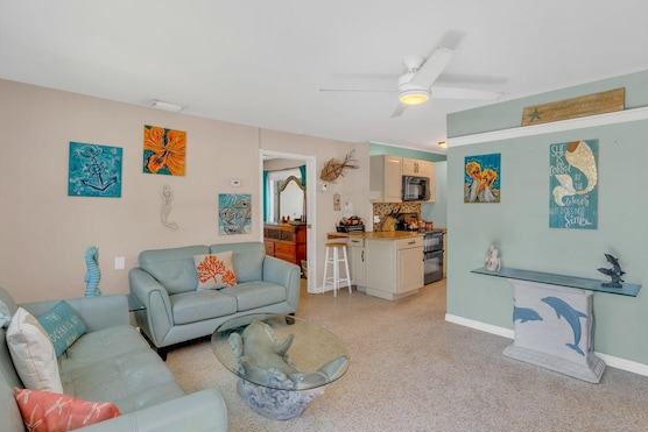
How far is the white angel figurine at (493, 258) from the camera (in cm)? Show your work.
Edges: (492, 244), (492, 272)
Real size ~ 27.2 cm
Apparent size = 272 - 244 = 28 px
Focal length ~ 350 px
Depth = focal length * real size / apparent size = 350 * 27.2 / 28 = 340.0 cm
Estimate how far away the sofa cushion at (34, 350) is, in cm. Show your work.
Edges: (19, 307), (47, 391)
Real size ~ 38.8 cm
Apparent size = sqrt((47 - 19)**2 + (391 - 307)**2) = 89 px
Depth = focal length * real size / apparent size = 350 * 38.8 / 89 = 152.6 cm
